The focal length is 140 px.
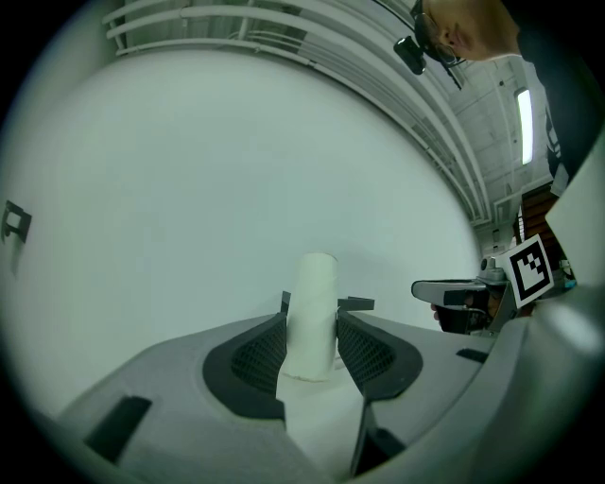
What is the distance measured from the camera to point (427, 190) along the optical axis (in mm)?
876

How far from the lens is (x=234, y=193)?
0.297 meters

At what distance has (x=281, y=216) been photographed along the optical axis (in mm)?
329

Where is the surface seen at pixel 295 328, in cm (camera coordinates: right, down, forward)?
(-0.8, 7.2, 10.8)

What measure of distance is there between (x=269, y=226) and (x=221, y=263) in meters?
0.128

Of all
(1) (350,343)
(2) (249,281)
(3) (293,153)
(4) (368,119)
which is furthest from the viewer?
(4) (368,119)

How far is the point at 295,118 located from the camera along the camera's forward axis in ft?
1.492

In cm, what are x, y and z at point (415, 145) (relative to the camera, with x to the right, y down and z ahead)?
(123.4, -108.6, 118.2)

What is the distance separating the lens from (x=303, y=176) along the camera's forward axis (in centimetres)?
38.9

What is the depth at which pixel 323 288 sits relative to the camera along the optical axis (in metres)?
0.118

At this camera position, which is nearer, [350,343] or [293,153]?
[350,343]

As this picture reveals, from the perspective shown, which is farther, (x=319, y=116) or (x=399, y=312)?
(x=319, y=116)

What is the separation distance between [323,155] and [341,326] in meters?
0.509

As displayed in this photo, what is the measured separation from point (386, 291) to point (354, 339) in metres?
0.399

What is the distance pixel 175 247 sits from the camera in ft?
0.729

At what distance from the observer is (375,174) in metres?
0.564

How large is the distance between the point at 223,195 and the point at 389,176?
0.734 metres

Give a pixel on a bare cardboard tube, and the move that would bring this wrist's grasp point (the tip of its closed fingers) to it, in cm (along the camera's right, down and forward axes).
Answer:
(317, 279), offset (0.2, -2.1, 1.1)
